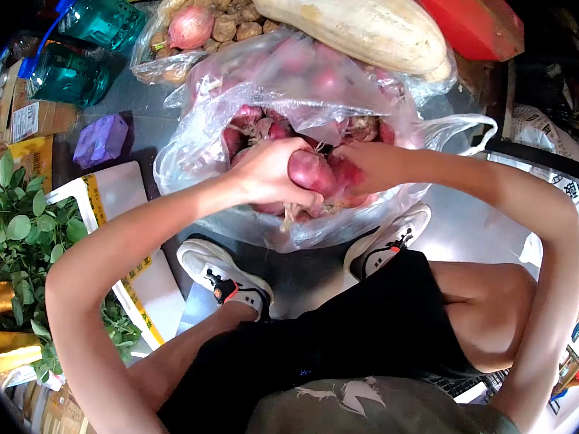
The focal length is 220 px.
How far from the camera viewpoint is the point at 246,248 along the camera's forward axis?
1.806 ft

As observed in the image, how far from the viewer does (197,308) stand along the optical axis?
0.596 m

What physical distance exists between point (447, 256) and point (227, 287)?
72.8 centimetres

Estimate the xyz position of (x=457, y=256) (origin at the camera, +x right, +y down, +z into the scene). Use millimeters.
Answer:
(620, 142, 648)

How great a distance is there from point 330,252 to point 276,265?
0.143m

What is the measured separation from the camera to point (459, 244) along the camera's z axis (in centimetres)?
63.8

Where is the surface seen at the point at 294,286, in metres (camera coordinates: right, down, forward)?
(0.014, 0.198, 0.613)

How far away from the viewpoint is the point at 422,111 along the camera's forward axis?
0.460m

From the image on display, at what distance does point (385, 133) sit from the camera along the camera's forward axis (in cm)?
38.4

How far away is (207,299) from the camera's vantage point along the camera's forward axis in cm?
60.7

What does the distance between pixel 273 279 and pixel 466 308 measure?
481 millimetres

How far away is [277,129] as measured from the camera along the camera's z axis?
38.1cm

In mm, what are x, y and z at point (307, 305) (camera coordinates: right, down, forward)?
(53, 274, 652)

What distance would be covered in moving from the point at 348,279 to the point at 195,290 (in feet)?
1.476

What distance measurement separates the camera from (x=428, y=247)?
648mm

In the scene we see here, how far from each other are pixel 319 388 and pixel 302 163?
27.1 cm

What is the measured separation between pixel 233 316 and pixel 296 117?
34.7cm

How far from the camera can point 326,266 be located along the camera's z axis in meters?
0.590
